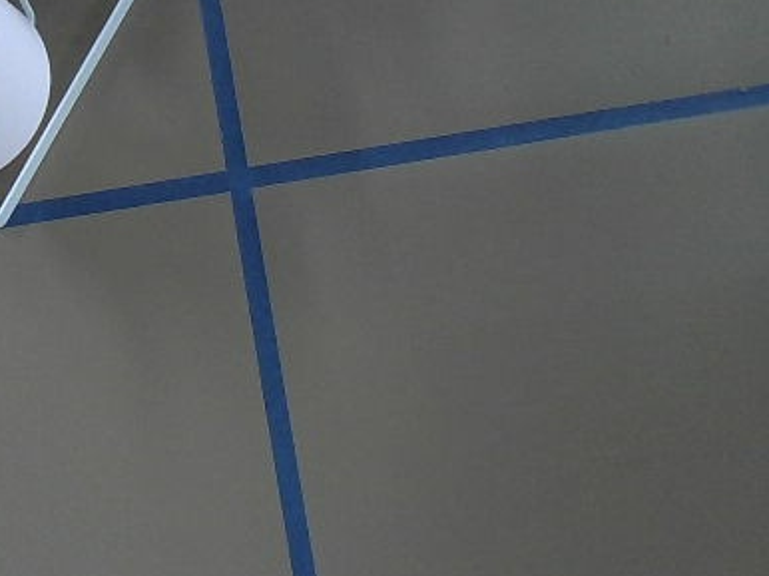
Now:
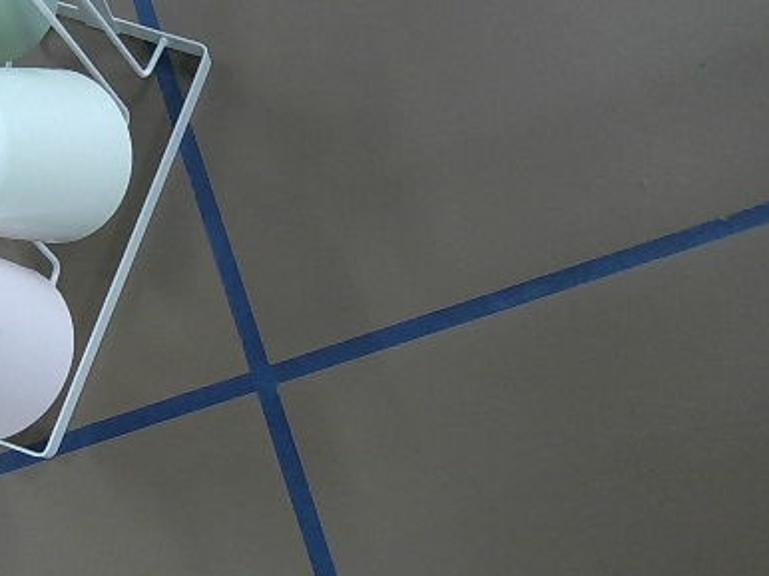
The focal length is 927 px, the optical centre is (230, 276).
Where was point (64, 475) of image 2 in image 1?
[11, 249]
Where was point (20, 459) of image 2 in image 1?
out of view
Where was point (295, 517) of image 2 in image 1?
[251, 326]
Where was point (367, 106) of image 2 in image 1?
out of view
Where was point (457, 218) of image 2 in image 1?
[471, 42]
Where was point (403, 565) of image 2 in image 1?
[353, 388]
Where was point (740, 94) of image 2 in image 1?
out of view
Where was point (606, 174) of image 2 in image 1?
[635, 22]
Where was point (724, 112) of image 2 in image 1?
out of view
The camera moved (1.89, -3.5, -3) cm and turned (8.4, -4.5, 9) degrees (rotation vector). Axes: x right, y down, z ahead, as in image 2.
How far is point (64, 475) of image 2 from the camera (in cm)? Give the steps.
In image 1: (11, 249)
Lens distortion: small
Corrected for the turn = (11, 249) rotated by (-8.4, 4.5, -9) degrees = (94, 413)
Shift in y = 413 − 475 = -62 px
Pixels from centre = 413 − 276 = 137 px
Depth = (focal length × move down − pixels from centre × move ahead) / shift = (927 × (-3.5) − 137 × (-3)) / (-62) = (-3244.5 − (-411)) / (-62) = -2833.5 / (-62) = 45.7 cm
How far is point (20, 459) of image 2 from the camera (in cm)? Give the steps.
In image 1: out of view, so can't triangulate
Depth by eye ≈ 45.6 cm
